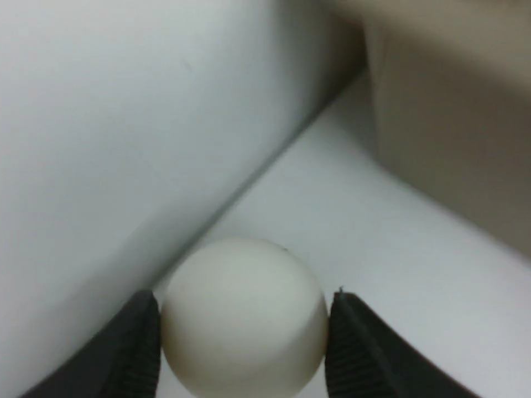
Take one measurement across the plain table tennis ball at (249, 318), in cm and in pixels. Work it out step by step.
Physical span ≈ 3.6 cm
Opposite edges: (161, 318), (327, 318)
Span in pixels = 327 - 161 = 166 px
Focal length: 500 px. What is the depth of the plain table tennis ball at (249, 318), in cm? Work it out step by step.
Distance = focal length * physical span / span in pixels = 500 * 3.6 / 166 = 10.8 cm
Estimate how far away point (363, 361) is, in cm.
9.1
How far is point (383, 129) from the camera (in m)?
0.168
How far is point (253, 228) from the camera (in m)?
0.197
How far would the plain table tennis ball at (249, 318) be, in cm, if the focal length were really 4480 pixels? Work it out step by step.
Distance = focal length * physical span / span in pixels = 4480 * 3.6 / 166 = 97.2 cm
